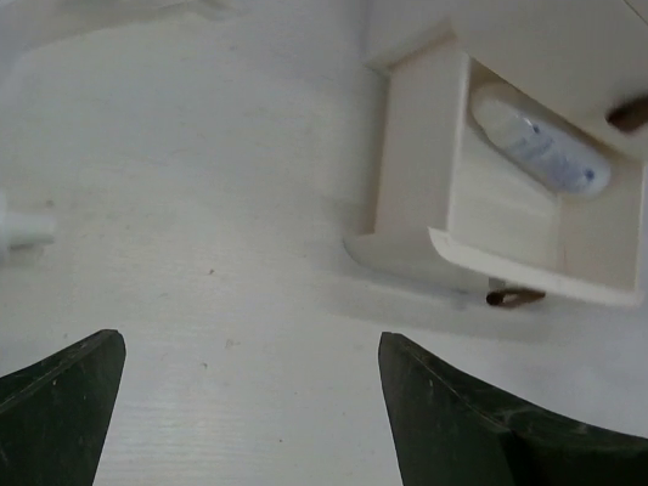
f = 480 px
How far forward must the end effector still travel before its fingertips draw level with the drawer at (x=579, y=51)? 17.8 centimetres
How far is the drawer at (x=579, y=51) displaced sideways from the gripper fingers? right 17.3 centimetres
